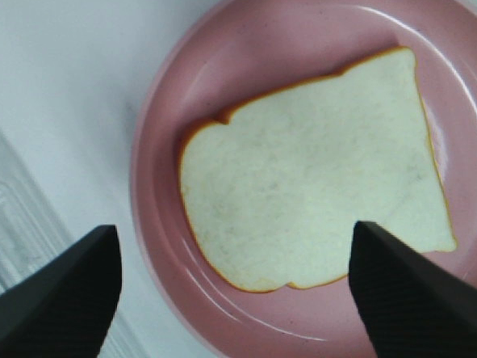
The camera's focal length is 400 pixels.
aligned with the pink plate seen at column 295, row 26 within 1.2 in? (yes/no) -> no
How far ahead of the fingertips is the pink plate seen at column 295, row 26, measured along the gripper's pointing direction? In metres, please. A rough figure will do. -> The forward offset of the pink plate seen at column 295, row 26 from the gripper's fingertips along the gripper's pointing direction is 0.11 m.
